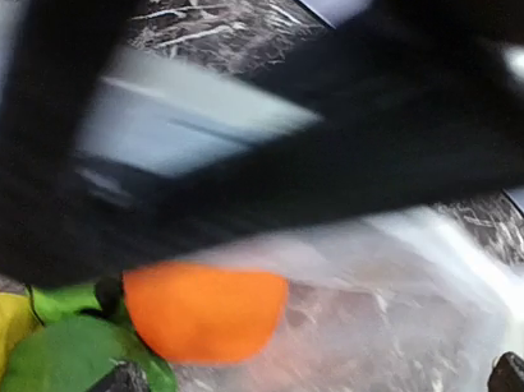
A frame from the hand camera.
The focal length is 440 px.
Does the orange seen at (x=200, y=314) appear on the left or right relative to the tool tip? Left.
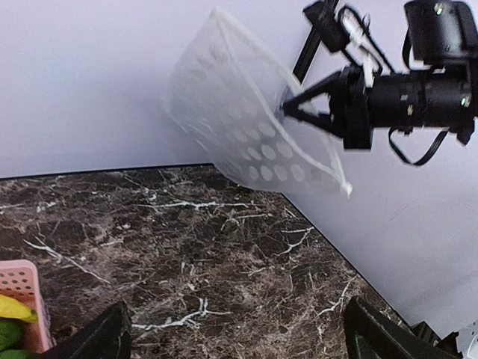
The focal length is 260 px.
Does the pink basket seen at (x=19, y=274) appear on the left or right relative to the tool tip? Left.
